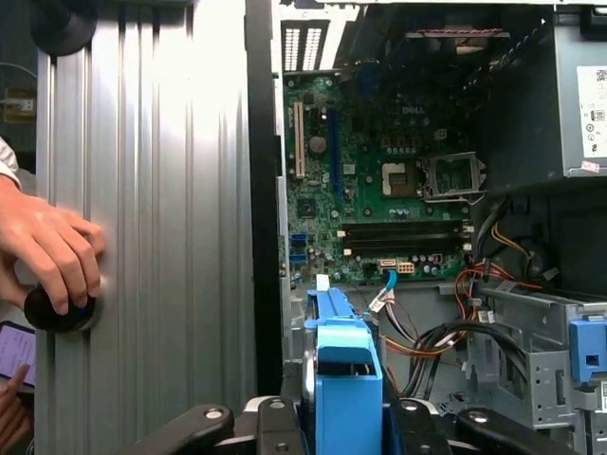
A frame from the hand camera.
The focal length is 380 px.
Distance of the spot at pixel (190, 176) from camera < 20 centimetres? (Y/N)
N
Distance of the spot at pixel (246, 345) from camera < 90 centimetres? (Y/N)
Y
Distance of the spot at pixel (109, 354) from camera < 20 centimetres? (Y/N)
N
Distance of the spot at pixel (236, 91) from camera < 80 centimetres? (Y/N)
Y
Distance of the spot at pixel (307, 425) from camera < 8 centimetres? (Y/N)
N
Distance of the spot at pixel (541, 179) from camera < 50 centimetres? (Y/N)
Y
